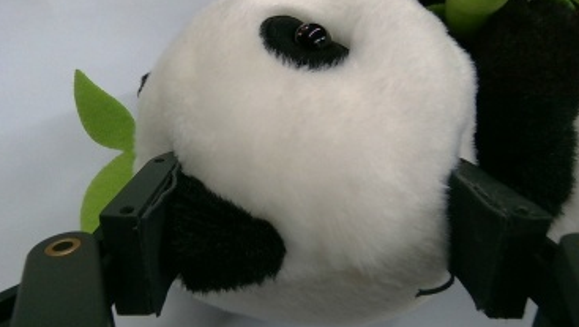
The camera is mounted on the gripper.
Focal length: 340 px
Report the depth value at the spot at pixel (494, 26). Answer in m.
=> 0.118 m
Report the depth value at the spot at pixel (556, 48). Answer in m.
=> 0.112 m
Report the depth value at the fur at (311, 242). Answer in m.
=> 0.077 m
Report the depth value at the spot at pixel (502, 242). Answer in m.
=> 0.063 m
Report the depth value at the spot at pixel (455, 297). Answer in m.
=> 0.192 m
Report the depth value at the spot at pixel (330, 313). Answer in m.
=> 0.086 m
